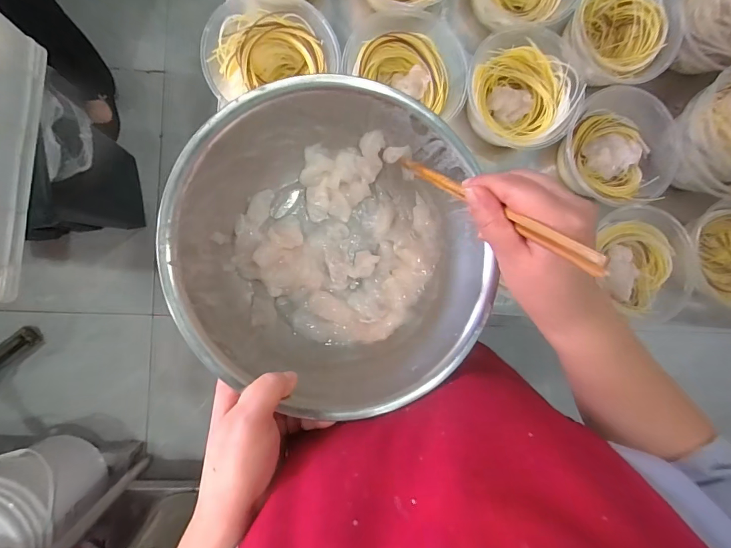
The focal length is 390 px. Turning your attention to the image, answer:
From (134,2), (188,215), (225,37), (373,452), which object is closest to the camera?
(373,452)

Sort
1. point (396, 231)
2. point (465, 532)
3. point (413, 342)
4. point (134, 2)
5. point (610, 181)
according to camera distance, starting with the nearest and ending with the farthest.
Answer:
point (465, 532) → point (413, 342) → point (396, 231) → point (610, 181) → point (134, 2)

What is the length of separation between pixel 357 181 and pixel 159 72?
1.30 metres

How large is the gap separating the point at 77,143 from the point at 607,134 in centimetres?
102.3

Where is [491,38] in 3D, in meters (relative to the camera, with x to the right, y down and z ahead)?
(0.171, -0.318, 0.529)

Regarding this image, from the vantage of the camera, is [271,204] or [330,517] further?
[271,204]

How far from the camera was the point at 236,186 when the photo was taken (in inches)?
14.48

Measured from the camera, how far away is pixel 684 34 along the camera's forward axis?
21.52 inches

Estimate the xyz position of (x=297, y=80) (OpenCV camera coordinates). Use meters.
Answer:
(-0.055, -0.155, 0.313)

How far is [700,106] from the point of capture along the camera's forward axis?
0.53m

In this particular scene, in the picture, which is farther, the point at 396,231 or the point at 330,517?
the point at 396,231

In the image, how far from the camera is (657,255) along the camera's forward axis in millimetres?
581

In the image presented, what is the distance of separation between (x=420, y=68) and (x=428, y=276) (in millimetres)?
322

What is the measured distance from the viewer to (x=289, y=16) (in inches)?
20.42

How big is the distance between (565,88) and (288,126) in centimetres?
42.1

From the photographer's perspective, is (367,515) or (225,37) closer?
(367,515)

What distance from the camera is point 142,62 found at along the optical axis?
1.33 m

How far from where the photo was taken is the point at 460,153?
0.35 meters

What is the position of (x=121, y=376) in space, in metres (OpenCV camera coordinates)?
(-0.858, 0.362, 1.375)

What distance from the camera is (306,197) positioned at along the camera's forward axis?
413mm

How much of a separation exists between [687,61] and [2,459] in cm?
166.8

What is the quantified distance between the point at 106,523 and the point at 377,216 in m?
1.37

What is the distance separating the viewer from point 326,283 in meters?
0.42
